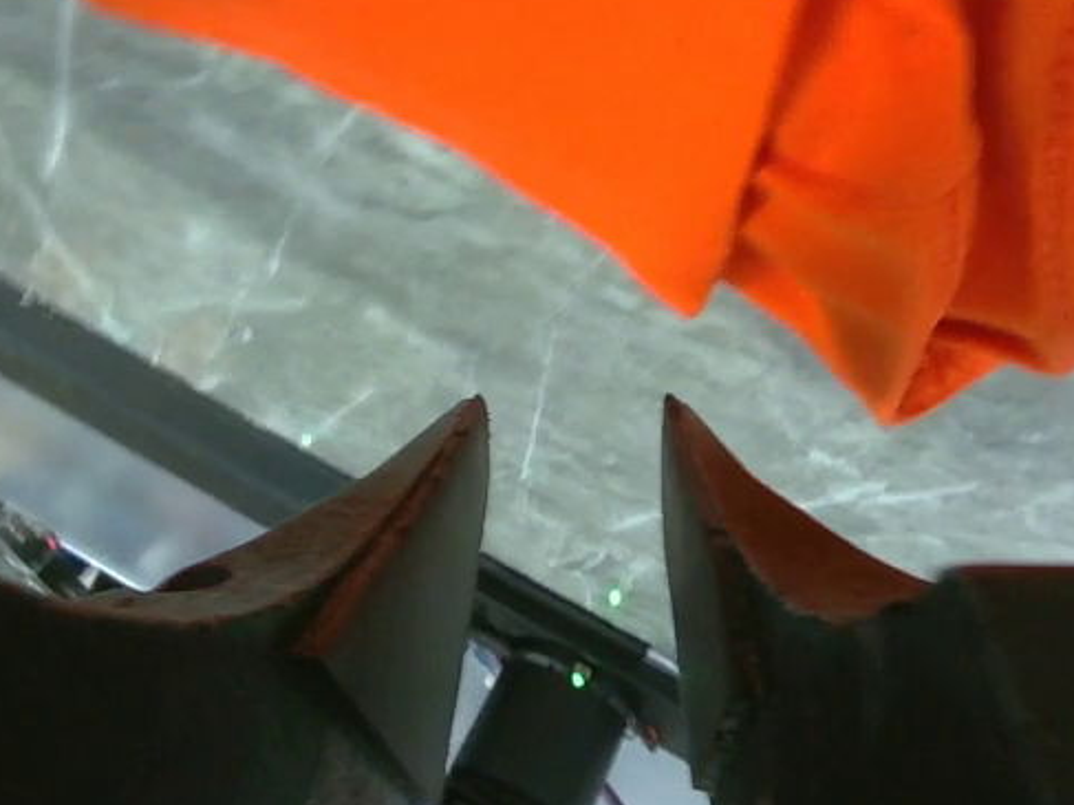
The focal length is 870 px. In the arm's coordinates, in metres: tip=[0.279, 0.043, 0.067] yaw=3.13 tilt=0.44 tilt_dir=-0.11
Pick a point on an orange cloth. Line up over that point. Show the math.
Orange cloth: at (920, 65)
Spot straight below the gripper: (648, 294)
Error right in the picture ≈ 0.037 m
Error up in the picture ≈ 0.065 m
Picture right, in the arm's axes = (cos(yaw), sin(yaw)) = (cos(3.13), sin(3.13)) = (-1.000, 0.012)
Picture up, in the arm's axes = (-sin(yaw), cos(yaw)) = (-0.012, -1.000)
Move = error right · picture right + error up · picture up = 0.037 · (-1.000, 0.012) + 0.065 · (-0.012, -1.000) = (-0.038, -0.065) m
Target = tip + move = (0.279, 0.043) + (-0.038, -0.065) = (0.241, -0.022) m
Length of the move = √((-0.038)² + (-0.065)²) = 0.075 m
Lined up before the move (within 0.02 m)? 0.075 ≥ 0.02, so no
